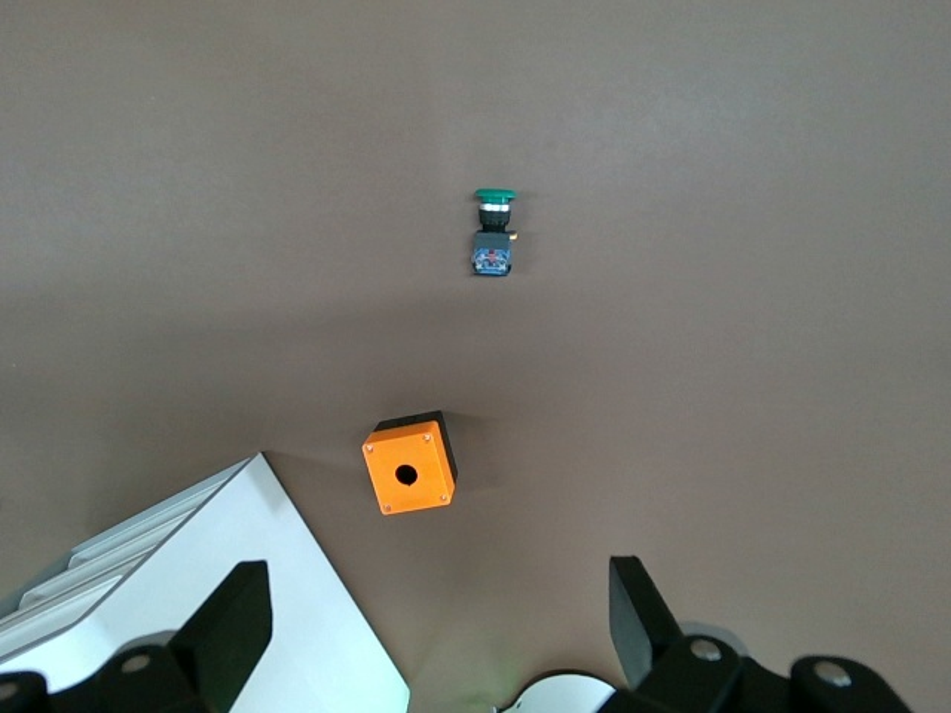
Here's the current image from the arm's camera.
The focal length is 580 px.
The lateral shift required before the jaws line up with the orange box at (407, 453) is 0.05 m to the left.
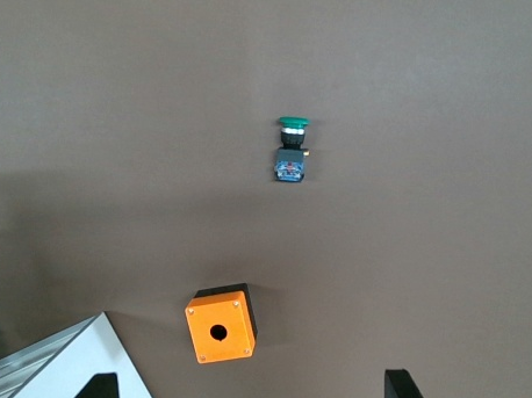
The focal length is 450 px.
The lateral shift required before the jaws line up with the orange box at (218, 312) is 0.06 m to the left.
